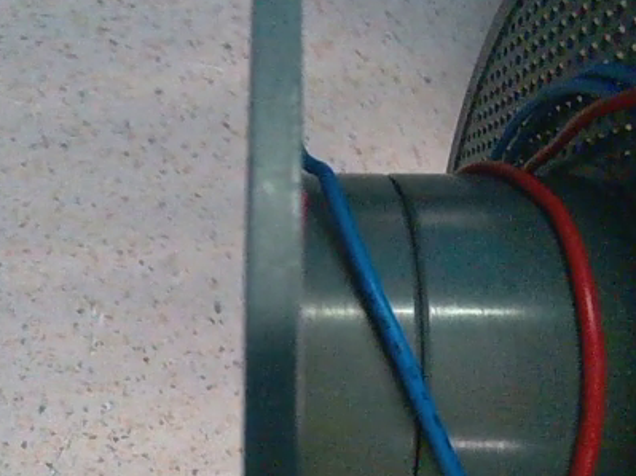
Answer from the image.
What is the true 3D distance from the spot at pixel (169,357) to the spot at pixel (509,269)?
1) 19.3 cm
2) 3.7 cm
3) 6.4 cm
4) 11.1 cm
1)
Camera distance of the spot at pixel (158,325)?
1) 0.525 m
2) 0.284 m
2)
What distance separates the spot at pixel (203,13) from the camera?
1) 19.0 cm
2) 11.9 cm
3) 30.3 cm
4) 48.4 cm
3)
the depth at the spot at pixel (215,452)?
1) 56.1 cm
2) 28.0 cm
2)
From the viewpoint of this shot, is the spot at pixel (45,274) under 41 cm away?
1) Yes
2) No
1)
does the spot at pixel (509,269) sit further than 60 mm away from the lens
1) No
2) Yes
2)
